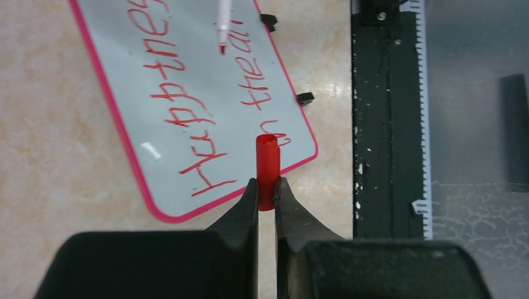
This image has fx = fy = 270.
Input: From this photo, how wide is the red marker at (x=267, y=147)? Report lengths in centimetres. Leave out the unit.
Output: 1.1
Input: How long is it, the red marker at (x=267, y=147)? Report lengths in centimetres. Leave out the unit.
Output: 4.0
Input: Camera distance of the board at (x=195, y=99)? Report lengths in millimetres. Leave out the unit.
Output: 288
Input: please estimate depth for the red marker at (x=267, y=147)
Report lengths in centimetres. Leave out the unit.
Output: 13.5
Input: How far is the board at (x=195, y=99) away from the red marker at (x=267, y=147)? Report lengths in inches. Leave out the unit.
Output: 7.1
